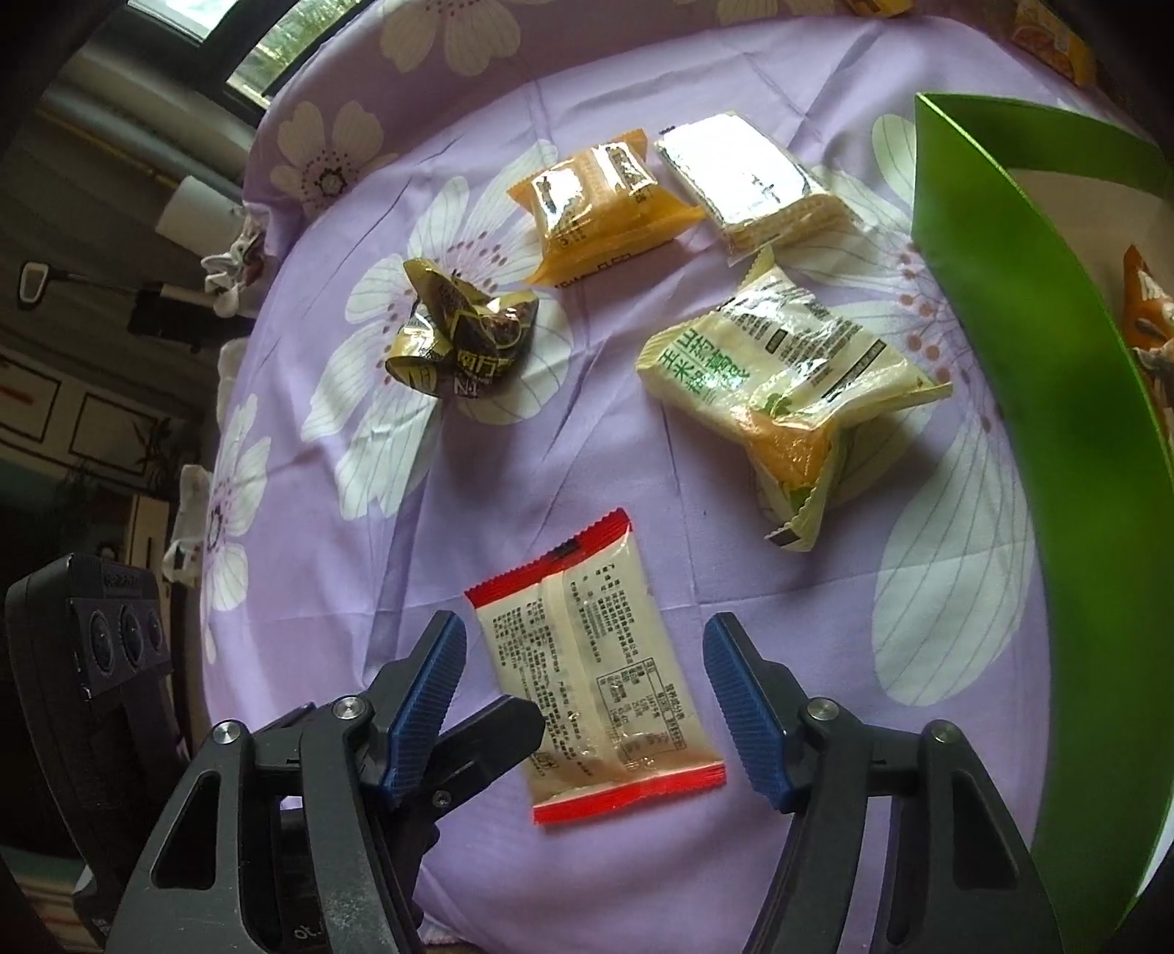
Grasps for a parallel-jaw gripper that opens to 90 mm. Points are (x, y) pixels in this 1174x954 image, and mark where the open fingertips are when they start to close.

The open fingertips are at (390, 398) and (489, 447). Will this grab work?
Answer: No

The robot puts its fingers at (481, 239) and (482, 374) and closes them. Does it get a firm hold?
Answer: No

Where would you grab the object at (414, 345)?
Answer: [[394, 408], [489, 248]]

